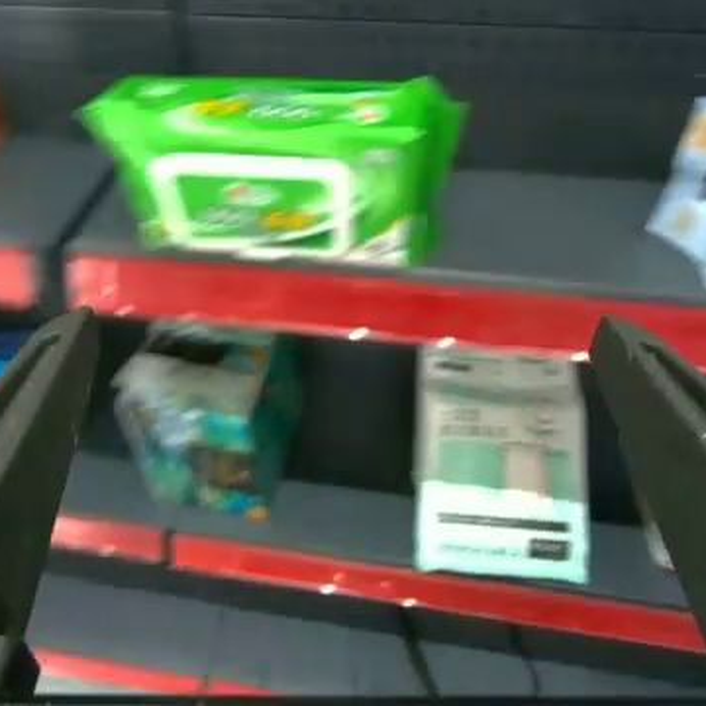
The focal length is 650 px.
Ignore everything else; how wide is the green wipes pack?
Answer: 107 mm
